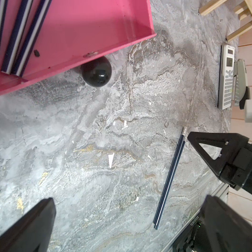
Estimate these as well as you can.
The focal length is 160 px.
Prompt: depth from camera for the bottom drawer at pixel (x=78, y=16)
Tell me briefly.
Response: It's 15.4 centimetres away.

Prompt: Which way should the end effector shift to line up with the bottom drawer at pixel (x=78, y=16), left or right? Tell me briefly.
Response: Should be left.

Prompt: Need the vertical delta between the gripper's pointing axis and the bottom drawer at pixel (x=78, y=16) in end-effector coordinates. Tell me briefly.
Response: The bottom drawer at pixel (x=78, y=16) is 9.6 centimetres up.

